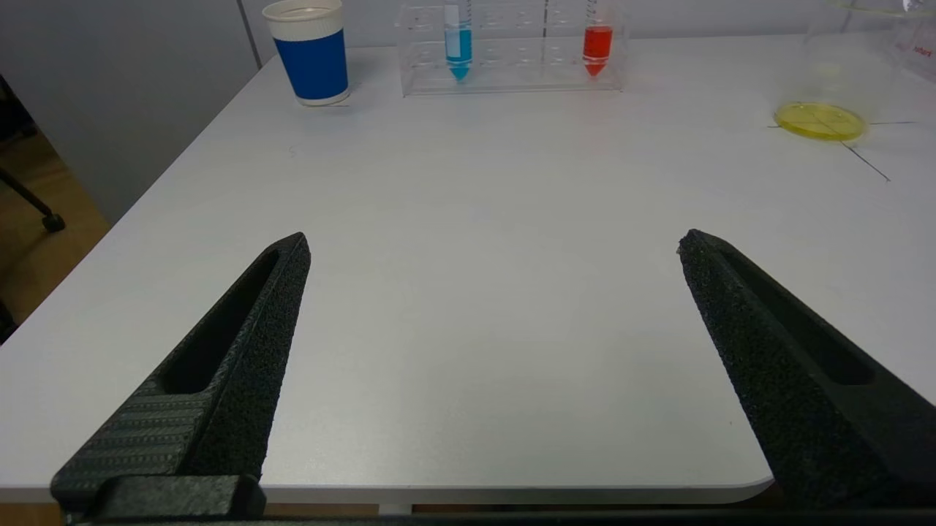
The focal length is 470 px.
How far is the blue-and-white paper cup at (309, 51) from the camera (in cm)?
47.0
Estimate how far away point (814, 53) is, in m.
0.410
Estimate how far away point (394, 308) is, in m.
0.291
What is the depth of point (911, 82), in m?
0.494
